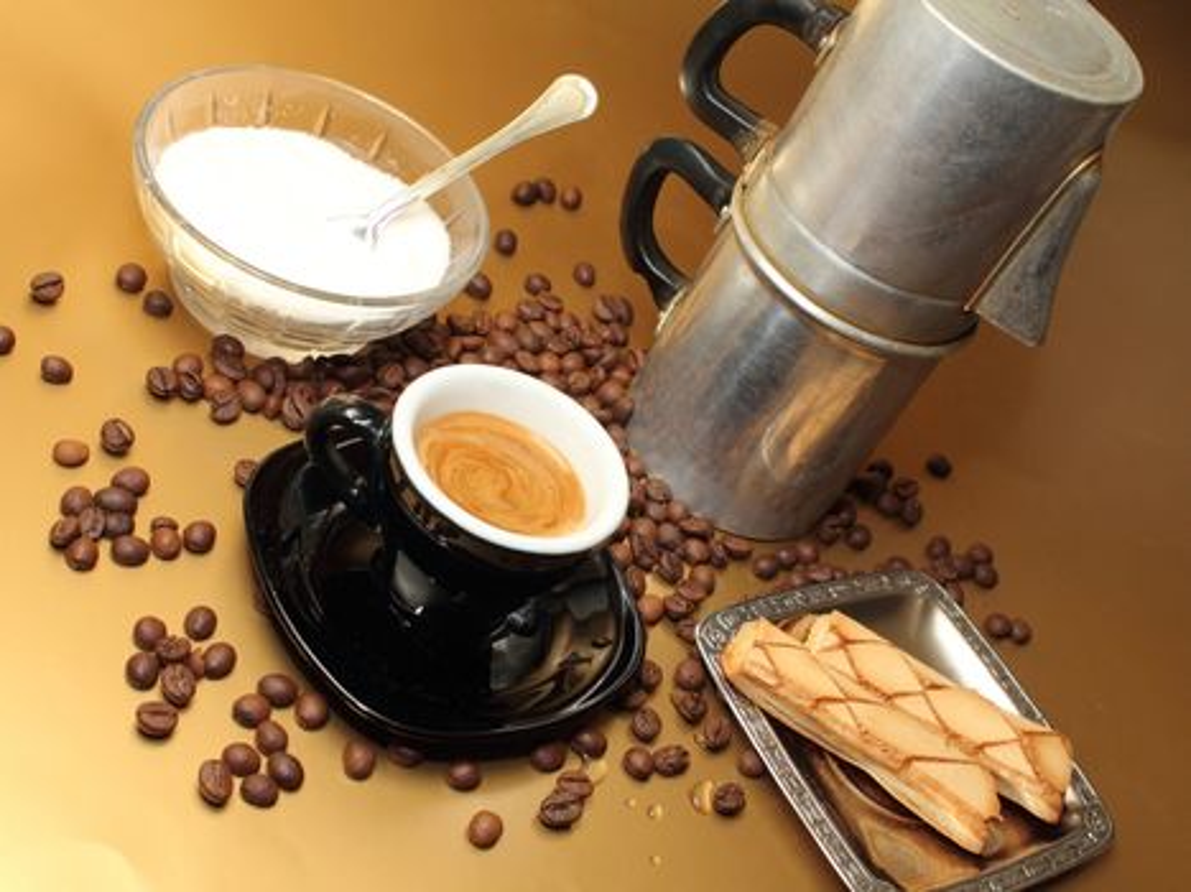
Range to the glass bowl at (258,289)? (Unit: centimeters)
67.9 centimeters
